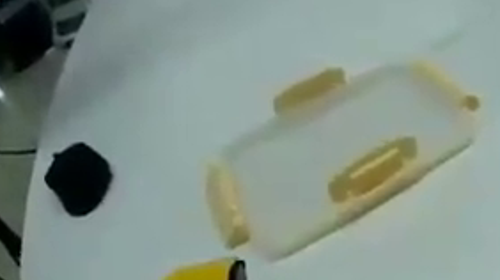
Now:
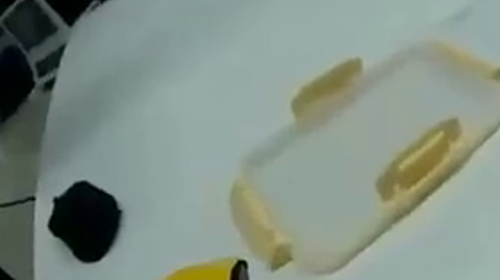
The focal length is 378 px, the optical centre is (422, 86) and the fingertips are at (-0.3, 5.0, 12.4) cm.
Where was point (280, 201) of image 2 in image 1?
[247, 187]
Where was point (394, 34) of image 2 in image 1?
[387, 46]
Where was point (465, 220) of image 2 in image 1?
[407, 233]
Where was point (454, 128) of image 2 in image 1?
[410, 147]
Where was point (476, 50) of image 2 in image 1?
[455, 75]
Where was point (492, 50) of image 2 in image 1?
[472, 76]
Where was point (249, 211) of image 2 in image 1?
[220, 192]
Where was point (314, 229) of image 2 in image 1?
[271, 218]
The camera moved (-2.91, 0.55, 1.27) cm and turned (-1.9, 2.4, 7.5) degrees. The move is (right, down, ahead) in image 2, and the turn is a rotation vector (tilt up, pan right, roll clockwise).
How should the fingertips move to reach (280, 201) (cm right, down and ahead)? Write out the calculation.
Same point in image 1: (247, 187)
Lens distortion: too large to triangulate
Estimated depth ≈ 21.8 cm
Right of the camera ≈ -9.0 cm
Down from the camera ≈ 7.2 cm
Offset = (right, down, depth) − fingertips = (-9.0, 7.2, 21.8) − (-0.3, 5.0, 12.4) = (-8.7, 2.2, 9.4) cm
Between the fingers? no
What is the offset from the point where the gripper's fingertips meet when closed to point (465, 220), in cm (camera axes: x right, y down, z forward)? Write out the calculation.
Same point in image 1: (407, 233)
Lens distortion: small
With the camera's turn undone = (407, 233) rotated by (1.9, -2.4, -7.5) degrees = (410, 221)
Parallax in x = 410 − 465 = -55 px
Pixels from centre = 410 − 422 = -12 px
Depth = (focal length × move right − pixels from centre × move ahead) ÷ parallax = (378 × (-2.91) − (-12) × 1.27) ÷ (-55) = (-1099.98 − (-15.24)) ÷ (-55) = -1084.74 ÷ (-55) = 19.7 cm
Right of the camera ≈ 2.3 cm
Down from the camera ≈ 7.3 cm
Offset = (right, down, depth) − fingertips = (2.3, 7.3, 19.7) − (-0.3, 5.0, 12.4) = (2.6, 2.3, 7.3) cm
Between the fingers? no
